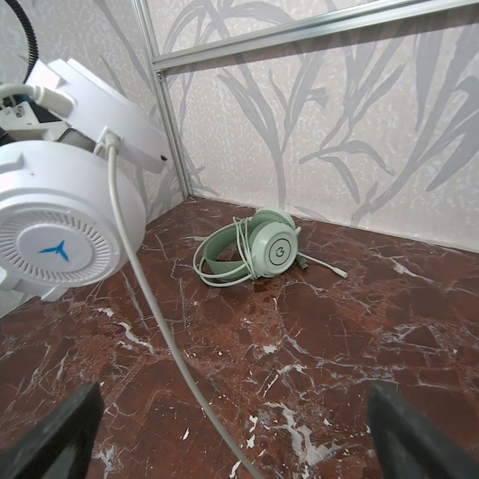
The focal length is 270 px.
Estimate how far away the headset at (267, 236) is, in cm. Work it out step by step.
Actual size ≈ 14.2 cm
Edge pixels: (265, 207), (270, 277)
Size in the image = √((270 - 265)² + (277 - 207)²) = 70 px
Depth = focal length · actual size / size in the image = 270 · 14.2 / 70 = 54.8 cm
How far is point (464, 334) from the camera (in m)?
0.39
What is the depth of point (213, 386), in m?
0.39
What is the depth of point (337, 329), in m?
0.43
